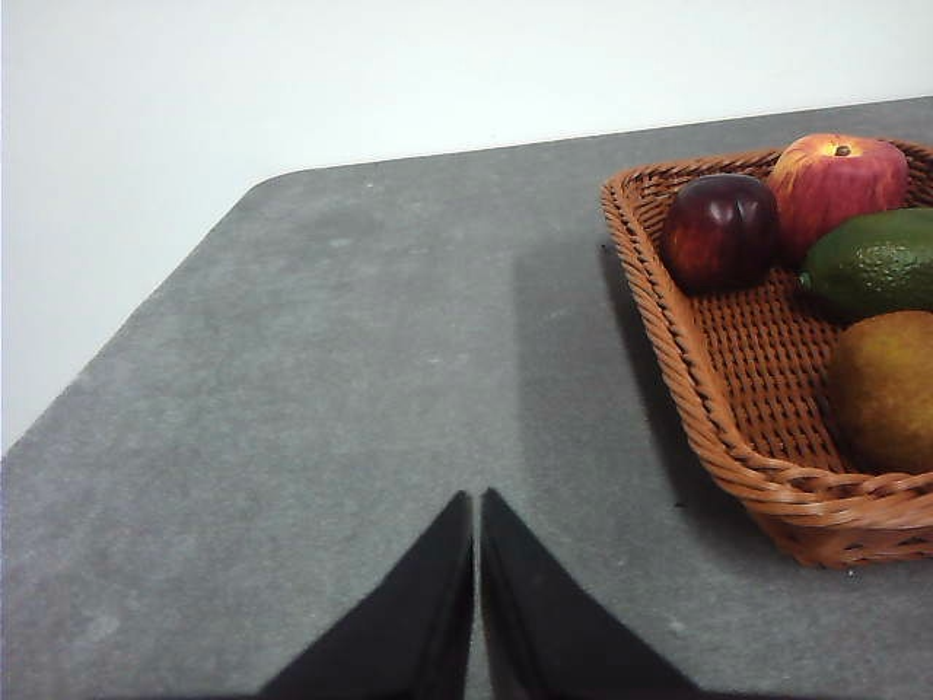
Input: How far do I need to slide sideways to line up with the golden fruit? Round it.
Output: right 14 cm
Input: How far do I need to slide sideways to line up with the dark purple fruit? Round it.
Output: right 13 cm
Input: With 20 cm more along my pointing direction, would I still be short of the golden fruit? (Y/N)
Output: N
Input: how far ahead along the gripper direction is the dark purple fruit
Round it.
Output: about 24 cm
